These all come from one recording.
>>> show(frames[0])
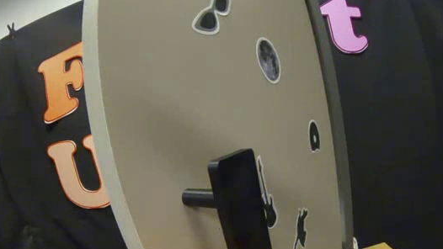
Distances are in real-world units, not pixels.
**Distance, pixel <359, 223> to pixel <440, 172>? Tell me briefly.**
About 14.4 inches.

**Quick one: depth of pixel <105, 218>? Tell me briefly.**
Close to 32.9 inches.

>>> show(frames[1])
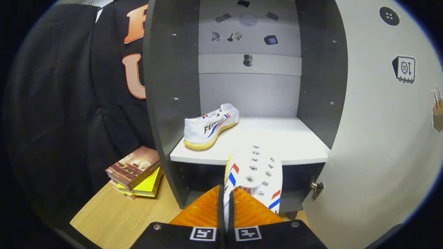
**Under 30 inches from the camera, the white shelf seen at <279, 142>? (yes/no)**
yes

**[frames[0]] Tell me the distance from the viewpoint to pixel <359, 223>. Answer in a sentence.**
It's roughly 29.2 inches from the lens.

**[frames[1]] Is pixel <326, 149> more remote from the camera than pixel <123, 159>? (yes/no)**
no

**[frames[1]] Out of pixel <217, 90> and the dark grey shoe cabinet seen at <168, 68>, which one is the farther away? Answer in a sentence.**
It's pixel <217, 90>.

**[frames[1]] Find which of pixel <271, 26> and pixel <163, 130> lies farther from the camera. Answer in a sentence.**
That's pixel <271, 26>.

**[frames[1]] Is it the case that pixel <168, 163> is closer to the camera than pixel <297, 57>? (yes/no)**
yes

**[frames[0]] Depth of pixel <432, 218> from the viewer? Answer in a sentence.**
It's roughly 28.2 inches from the lens.

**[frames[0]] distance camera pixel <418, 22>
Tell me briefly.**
Roughly 29.1 inches from the viewpoint.

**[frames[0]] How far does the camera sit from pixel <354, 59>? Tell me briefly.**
Estimated at 29.2 inches.

